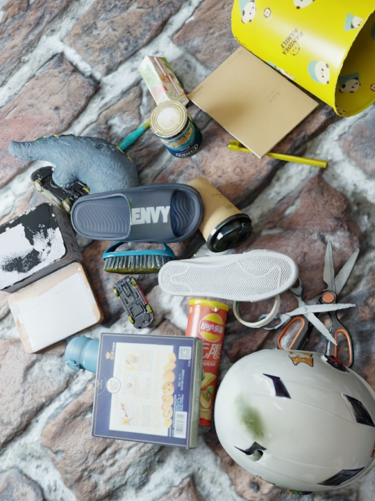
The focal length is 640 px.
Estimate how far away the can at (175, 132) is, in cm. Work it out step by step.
Edge pixels: (159, 103), (192, 155)
Physical size across the line of sight ~ 11.7 cm
Size in the image = sqrt((192 - 159)**2 + (155 - 103)**2) = 62 px
Distance = focal length * physical size / size in the image = 640 * 11.7 / 62 = 120.8 cm
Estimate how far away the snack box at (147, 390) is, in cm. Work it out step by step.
Edge pixels: (148, 334), (148, 443)
Physical size across the line of sight ~ 18.5 cm
Size in the image = 443 - 334 = 109 px
Distance = focal length * physical size / size in the image = 640 * 18.5 / 109 = 108.6 cm
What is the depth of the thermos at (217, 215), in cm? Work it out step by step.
Edge pixels: (201, 177), (234, 248)
Physical size across the line of sight ~ 14.3 cm
Size in the image = sqrt((234 - 201)**2 + (248 - 177)**2) = 78 px
Distance = focal length * physical size / size in the image = 640 * 14.3 / 78 = 117.3 cm
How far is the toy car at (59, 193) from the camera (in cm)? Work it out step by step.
Edge pixels: (36, 169), (77, 199)
Physical size across the line of sight ~ 10.5 cm
Size in the image = sqrt((77 - 36)**2 + (199 - 169)**2) = 51 px
Distance = focal length * physical size / size in the image = 640 * 10.5 / 51 = 131.8 cm
